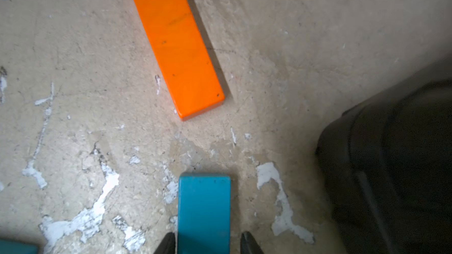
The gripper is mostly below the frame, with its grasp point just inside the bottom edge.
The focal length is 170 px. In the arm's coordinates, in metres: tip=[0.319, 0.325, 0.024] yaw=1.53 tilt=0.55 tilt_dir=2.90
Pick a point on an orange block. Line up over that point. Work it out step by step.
Orange block: pixel (163, 9)
Where the gripper would land: (207, 242)
Offset right in the picture ≈ -0.028 m
Offset up in the picture ≈ 0.123 m
Picture right, in the arm's axes = (cos(yaw), sin(yaw)) = (cos(1.53), sin(1.53)) = (0.041, 0.999)
Picture up, in the arm's axes = (-sin(yaw), cos(yaw)) = (-0.999, 0.041)
Move = offset right × picture right + offset up × picture up = -0.028 × (0.041, 0.999) + 0.123 × (-0.999, 0.041) = (-0.124, -0.023) m
New position = tip + move = (0.319, 0.325) + (-0.124, -0.023) = (0.195, 0.302) m
Length of the move = √((-0.124)² + (-0.023)²) = 0.126 m
Lined up already (within 0.02 m)? 0.126 ≥ 0.02, so no
